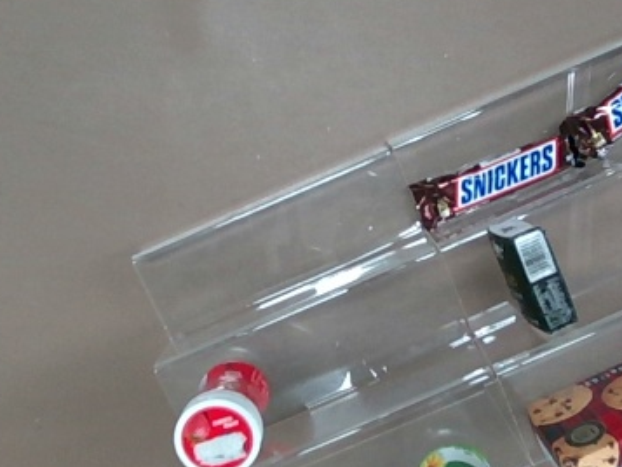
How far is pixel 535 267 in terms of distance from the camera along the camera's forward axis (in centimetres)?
43.9

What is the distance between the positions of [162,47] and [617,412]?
0.426 meters

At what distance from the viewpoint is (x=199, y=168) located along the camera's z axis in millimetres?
574

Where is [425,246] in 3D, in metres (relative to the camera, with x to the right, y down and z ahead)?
(0.094, 0.011, 0.557)

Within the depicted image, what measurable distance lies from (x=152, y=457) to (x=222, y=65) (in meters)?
0.335

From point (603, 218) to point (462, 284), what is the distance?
13.3 cm

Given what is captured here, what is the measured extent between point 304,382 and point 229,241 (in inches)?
5.37

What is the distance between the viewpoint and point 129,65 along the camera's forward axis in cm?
56.8

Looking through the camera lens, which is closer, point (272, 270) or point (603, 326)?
point (603, 326)

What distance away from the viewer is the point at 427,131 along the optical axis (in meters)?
0.564

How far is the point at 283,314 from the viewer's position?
0.578m

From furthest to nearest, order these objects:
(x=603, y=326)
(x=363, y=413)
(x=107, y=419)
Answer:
1. (x=107, y=419)
2. (x=363, y=413)
3. (x=603, y=326)

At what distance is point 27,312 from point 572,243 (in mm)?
459

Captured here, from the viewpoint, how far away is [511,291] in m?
0.510

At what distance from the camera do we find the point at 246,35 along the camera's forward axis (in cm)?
56.2

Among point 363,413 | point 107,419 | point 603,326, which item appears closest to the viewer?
point 603,326

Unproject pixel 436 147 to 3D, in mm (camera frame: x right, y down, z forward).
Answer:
(103, -71, 564)

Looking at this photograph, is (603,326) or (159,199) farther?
(159,199)

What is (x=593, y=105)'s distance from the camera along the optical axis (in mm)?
504

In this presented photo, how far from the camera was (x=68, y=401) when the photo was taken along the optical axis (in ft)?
1.967

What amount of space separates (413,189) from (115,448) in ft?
1.107

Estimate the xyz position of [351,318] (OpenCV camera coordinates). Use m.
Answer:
(0.034, 0.072, 0.584)
